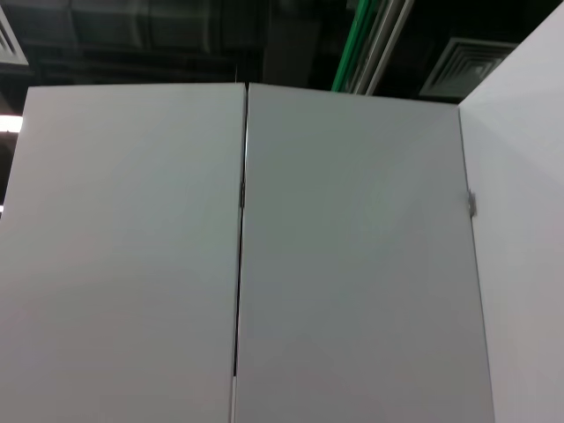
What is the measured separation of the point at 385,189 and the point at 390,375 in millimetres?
291

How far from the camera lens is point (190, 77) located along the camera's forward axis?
4.291 m

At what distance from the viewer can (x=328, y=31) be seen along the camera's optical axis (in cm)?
378.6

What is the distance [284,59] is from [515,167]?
11.344ft

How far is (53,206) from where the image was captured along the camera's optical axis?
2.716ft

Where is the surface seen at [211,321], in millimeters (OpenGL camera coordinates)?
(-111, -159, -782)

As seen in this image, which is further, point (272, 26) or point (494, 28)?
point (272, 26)

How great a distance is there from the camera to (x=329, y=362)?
0.779 m

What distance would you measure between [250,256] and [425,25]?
2.401 metres

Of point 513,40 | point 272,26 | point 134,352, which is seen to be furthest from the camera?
point 272,26

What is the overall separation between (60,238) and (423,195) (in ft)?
1.889

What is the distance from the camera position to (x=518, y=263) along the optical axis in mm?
780

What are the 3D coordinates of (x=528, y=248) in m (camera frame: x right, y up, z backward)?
(0.339, -0.051, -0.760)

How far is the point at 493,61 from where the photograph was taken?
2913mm

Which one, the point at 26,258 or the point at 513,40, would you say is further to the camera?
the point at 513,40

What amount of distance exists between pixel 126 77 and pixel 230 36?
0.979 meters

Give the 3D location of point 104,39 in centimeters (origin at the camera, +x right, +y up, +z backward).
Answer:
(-130.5, 123.5, -382.8)

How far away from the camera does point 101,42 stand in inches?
152.28

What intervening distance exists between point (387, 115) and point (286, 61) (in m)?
3.307

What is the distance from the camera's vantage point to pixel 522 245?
0.772m

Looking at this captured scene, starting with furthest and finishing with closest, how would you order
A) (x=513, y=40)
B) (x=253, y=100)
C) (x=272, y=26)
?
(x=272, y=26) → (x=513, y=40) → (x=253, y=100)

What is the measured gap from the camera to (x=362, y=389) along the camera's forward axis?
2.541ft

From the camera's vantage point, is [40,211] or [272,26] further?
[272,26]
